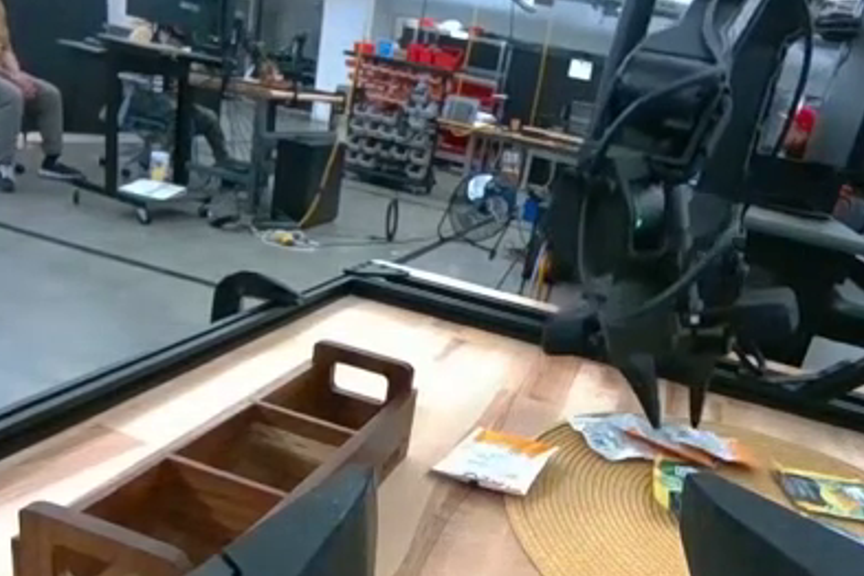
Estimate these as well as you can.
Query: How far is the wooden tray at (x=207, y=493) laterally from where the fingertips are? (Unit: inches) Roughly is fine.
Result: 6 inches to the left
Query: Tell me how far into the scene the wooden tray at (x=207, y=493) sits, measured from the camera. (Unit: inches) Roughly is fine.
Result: 14 inches
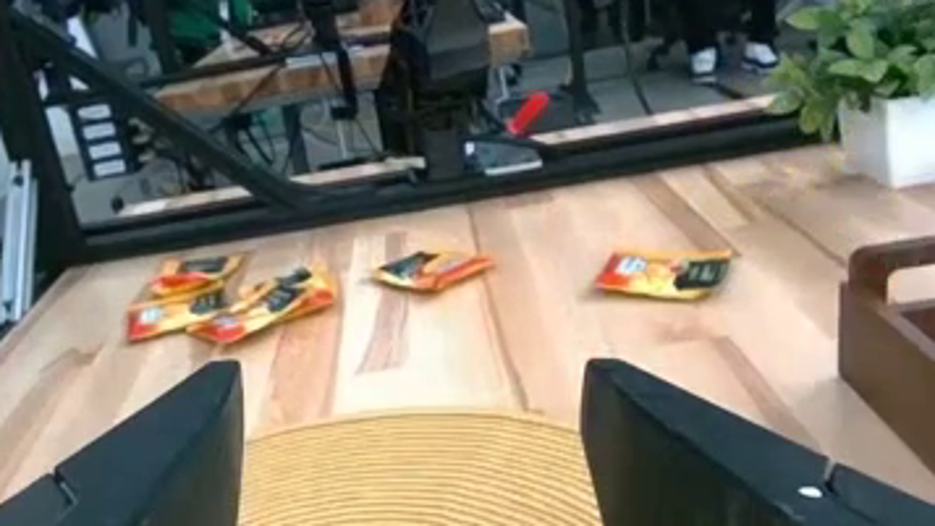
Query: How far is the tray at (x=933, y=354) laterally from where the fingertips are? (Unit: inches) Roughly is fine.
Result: 9 inches to the right
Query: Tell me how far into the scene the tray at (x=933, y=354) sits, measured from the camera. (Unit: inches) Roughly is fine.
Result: 13 inches
